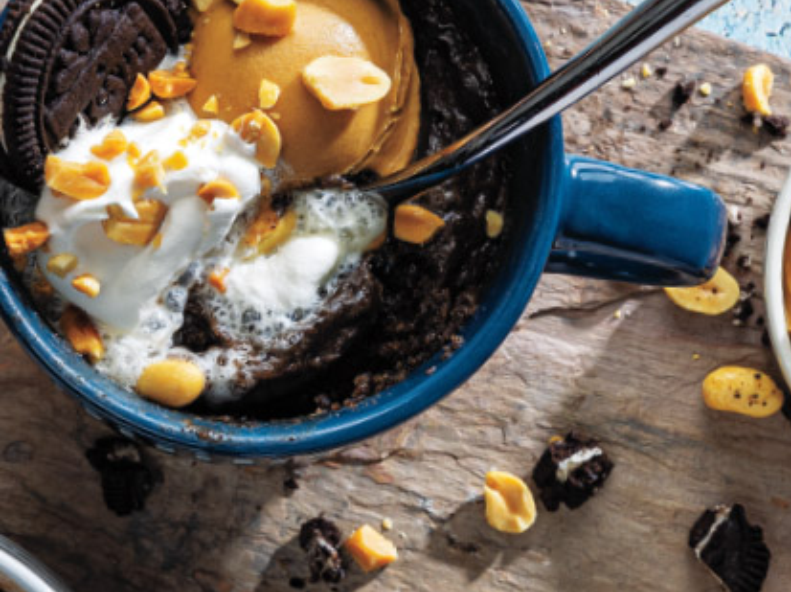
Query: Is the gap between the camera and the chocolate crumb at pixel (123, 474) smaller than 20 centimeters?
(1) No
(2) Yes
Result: (1)
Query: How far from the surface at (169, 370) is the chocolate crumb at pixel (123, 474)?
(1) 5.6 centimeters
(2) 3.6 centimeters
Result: (1)
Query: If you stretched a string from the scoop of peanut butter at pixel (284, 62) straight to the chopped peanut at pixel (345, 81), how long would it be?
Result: 1.2 centimeters
